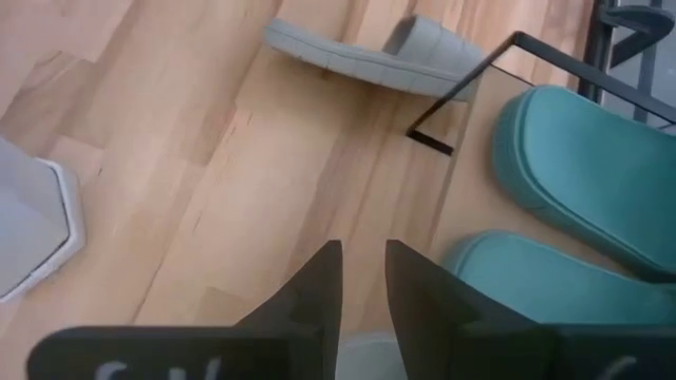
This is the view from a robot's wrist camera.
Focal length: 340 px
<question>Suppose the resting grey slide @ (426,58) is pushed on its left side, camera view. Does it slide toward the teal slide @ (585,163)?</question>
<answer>Yes</answer>
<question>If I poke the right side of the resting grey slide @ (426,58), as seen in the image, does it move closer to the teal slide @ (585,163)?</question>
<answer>No</answer>
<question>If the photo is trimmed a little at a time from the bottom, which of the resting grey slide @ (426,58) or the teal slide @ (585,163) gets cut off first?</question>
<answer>The teal slide</answer>
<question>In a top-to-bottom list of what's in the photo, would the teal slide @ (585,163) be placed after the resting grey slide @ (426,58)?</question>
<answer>Yes</answer>
